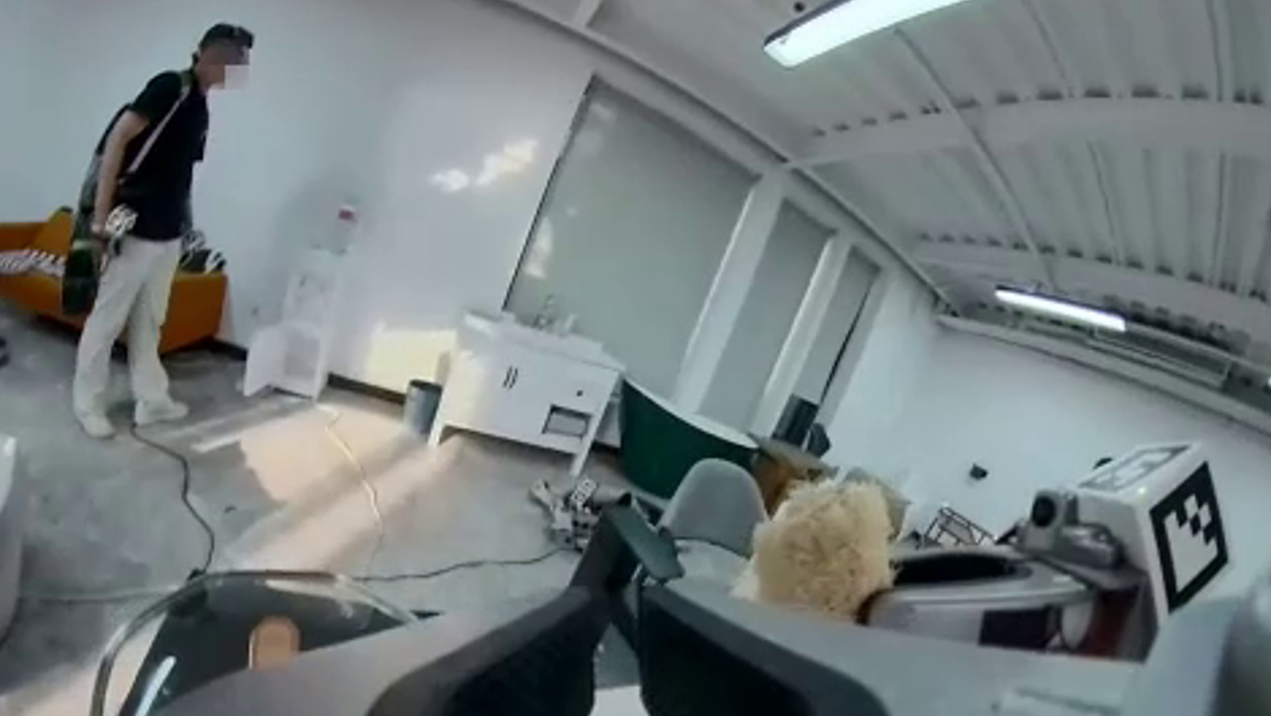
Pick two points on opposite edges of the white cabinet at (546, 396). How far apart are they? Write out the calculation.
Physical size ~ 94.0 cm
Edges: (448, 372), (606, 412)
Size in the image = sqrt((606 - 448)**2 + (412 - 372)**2) = 163 px
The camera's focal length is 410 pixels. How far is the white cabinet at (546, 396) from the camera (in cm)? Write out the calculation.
Distance from the camera = focal length * physical size / size in the image = 410 * 94.0 / 163 = 236.4 cm
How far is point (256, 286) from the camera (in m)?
2.020
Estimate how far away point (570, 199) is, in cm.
252.6
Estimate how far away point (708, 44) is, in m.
1.978
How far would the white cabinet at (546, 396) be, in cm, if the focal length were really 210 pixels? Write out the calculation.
Distance from the camera = focal length * physical size / size in the image = 210 * 94.0 / 163 = 121.1 cm
